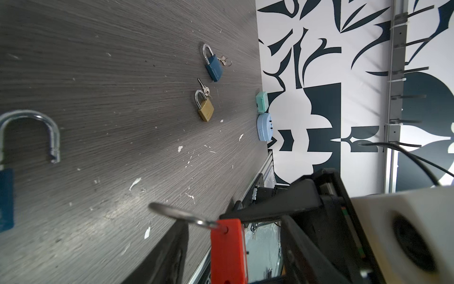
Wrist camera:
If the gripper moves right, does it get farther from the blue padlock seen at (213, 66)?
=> Yes.
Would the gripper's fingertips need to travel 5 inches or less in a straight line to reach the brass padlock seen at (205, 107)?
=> No.
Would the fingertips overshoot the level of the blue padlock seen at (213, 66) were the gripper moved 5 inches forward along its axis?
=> No.
